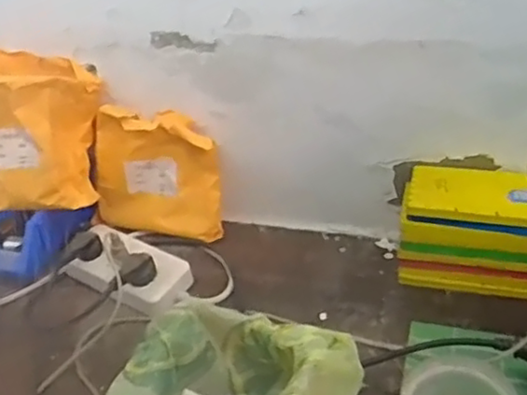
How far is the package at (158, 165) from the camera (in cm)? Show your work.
Endpoints: (169, 110), (169, 234)
True span ≈ 15.9 cm
Span in pixels = 234 - 110 = 124 px
Focal length ≈ 640 px
Depth = focal length × true span / span in pixels = 640 × 15.9 / 124 = 82.1 cm
